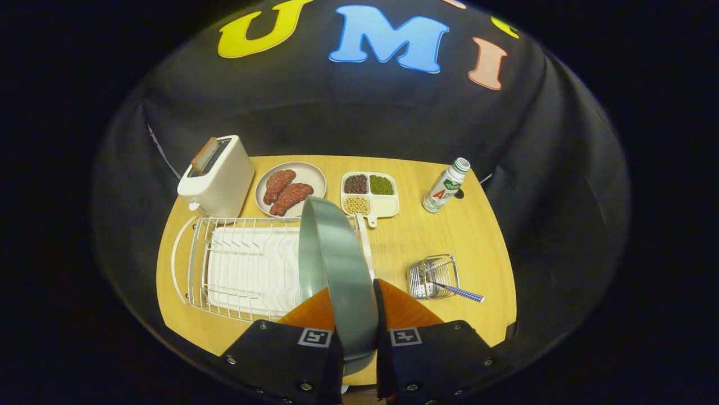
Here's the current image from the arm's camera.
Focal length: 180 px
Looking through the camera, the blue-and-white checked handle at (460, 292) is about 276 mm away.
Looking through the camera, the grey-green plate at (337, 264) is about 87 mm away.
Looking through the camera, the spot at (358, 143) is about 646 mm away.
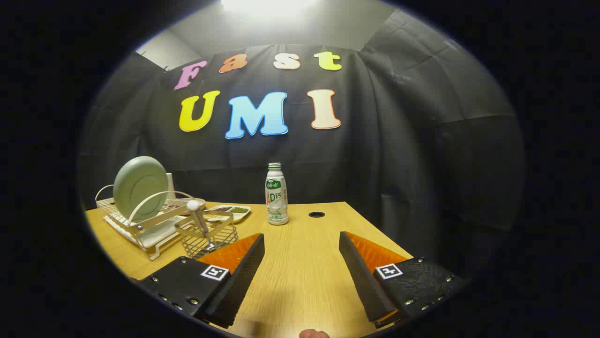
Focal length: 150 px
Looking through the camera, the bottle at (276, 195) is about 401 mm away.
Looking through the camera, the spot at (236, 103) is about 716 mm away.
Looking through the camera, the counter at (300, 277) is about 182 mm away.
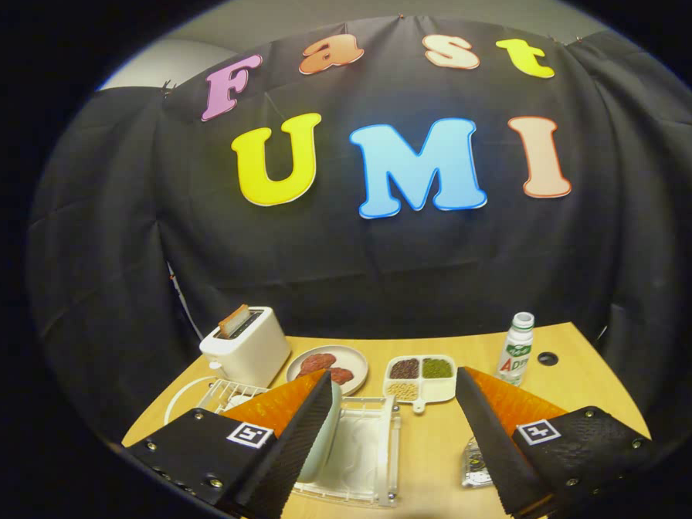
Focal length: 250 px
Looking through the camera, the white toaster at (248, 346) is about 486 mm away.
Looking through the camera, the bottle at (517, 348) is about 325 mm away.
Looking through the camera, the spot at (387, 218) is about 658 mm away.
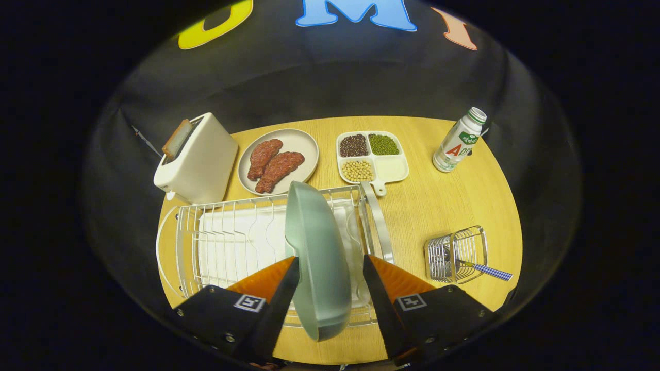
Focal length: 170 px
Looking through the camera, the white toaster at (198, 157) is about 249 mm away.
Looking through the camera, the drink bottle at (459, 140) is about 245 mm away.
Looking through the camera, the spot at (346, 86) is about 425 mm away.
